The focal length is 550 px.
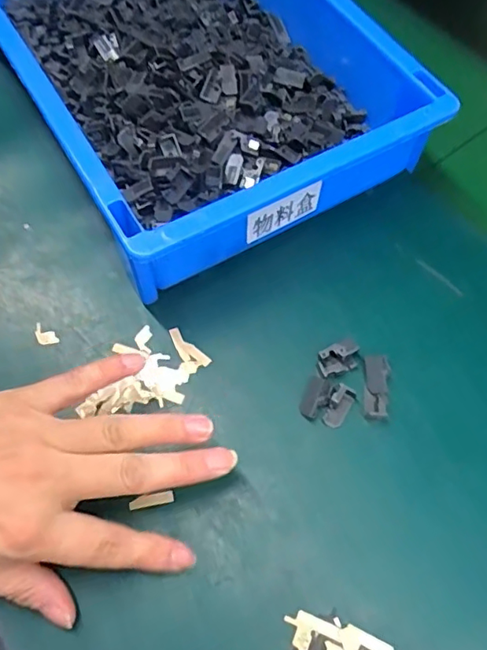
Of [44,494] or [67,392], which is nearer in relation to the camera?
[44,494]

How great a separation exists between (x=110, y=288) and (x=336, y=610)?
21.6 centimetres

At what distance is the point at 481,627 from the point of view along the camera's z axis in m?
0.249

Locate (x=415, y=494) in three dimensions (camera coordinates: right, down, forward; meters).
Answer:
(0.087, 0.085, 0.275)

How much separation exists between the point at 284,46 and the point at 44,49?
17.1 centimetres

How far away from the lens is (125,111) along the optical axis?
1.169 feet

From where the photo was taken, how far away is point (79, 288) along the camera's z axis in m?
0.343

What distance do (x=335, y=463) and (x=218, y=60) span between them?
0.888 feet

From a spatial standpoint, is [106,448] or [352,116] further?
[352,116]

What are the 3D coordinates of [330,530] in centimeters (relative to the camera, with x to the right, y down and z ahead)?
(4.3, 10.1, 27.0)

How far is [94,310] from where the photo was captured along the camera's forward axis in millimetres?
332

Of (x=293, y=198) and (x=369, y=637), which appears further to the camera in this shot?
(x=293, y=198)

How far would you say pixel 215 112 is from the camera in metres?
0.355

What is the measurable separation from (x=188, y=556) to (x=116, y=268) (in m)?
0.176

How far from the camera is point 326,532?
27.0 centimetres

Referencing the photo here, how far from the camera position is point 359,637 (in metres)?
0.249

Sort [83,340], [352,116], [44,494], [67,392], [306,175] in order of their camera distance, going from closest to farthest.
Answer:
[44,494]
[67,392]
[306,175]
[83,340]
[352,116]

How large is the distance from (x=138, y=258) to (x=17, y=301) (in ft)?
0.363

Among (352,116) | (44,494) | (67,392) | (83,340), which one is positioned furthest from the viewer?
(352,116)

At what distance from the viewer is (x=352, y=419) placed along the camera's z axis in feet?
0.958

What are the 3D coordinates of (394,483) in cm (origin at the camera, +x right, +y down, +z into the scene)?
(7.7, 8.0, 27.8)

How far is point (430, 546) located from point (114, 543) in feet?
0.491

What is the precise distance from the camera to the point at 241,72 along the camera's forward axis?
1.216 ft
